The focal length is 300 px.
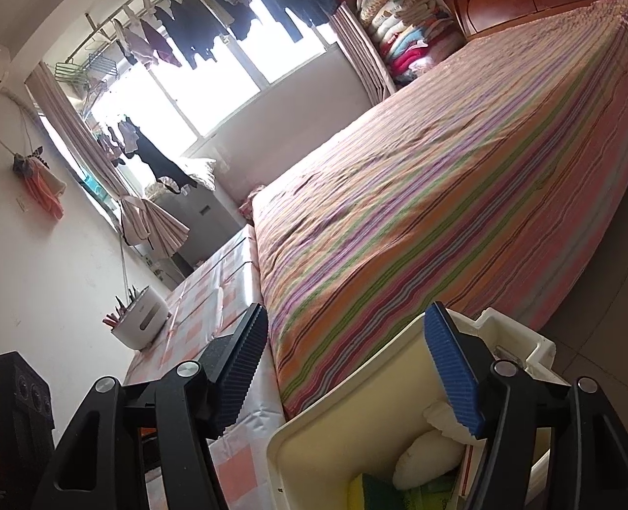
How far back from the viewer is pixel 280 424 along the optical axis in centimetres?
29.3

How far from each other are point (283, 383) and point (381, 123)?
96.7 cm

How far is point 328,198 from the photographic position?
695 mm

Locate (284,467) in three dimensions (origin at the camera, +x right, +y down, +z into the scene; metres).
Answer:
(-0.032, 0.194, 0.225)

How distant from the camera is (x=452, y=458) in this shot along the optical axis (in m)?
0.241

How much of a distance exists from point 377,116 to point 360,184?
783 mm

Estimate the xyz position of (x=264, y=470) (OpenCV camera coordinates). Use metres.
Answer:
(-0.051, 0.197, 0.223)

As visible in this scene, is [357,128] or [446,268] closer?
[446,268]

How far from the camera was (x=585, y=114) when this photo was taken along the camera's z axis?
1.204 ft

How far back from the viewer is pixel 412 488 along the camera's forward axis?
0.816 feet

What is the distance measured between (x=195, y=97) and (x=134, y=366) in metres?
2.505

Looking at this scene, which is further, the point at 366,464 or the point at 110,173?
the point at 110,173

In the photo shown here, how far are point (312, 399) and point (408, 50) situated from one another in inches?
102.18

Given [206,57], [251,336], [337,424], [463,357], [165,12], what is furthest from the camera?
[206,57]

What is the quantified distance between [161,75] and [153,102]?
0.277m

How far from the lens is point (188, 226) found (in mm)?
2168

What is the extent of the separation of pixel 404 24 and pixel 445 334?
2.603 m

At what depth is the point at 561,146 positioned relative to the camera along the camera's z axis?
375mm

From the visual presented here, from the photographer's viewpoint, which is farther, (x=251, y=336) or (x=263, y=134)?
(x=263, y=134)

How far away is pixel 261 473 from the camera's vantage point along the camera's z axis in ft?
0.727

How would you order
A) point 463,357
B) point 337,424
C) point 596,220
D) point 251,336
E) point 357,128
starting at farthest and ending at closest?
point 357,128
point 596,220
point 337,424
point 251,336
point 463,357

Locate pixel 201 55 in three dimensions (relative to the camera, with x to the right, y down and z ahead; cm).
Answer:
(-98.5, -161.9, 198.7)

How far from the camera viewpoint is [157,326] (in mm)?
845
